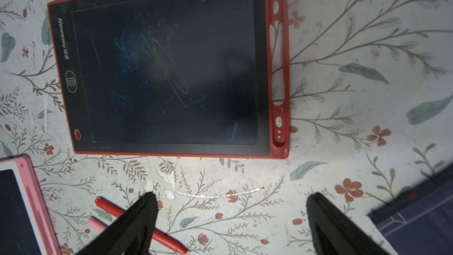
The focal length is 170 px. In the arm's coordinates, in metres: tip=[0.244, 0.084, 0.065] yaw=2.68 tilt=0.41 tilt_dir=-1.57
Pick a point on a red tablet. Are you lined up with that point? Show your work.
Red tablet: at (168, 62)
Spot straight below the gripper: (248, 160)
Gap right in the image ≈ -0.070 m
Gap up in the image ≈ 0.080 m
Image right, in the arm's axes = (cos(yaw), sin(yaw)) = (cos(2.68), sin(2.68)) = (-0.895, 0.445)
Image up, in the arm's axes = (-sin(yaw), cos(yaw)) = (-0.445, -0.895)
Move = gap right × image right + gap up × image up = -0.070 × (-0.895, 0.445) + 0.080 × (-0.445, -0.895) = (0.027, -0.103) m
Goal = tip + move = (0.244, 0.084) + (0.027, -0.103) = (0.271, -0.019) m
Distance to move = √(0.027² + (-0.103)²) = 0.106 m
Lined up (within 0.02 m)? 0.106 ≥ 0.02, so no
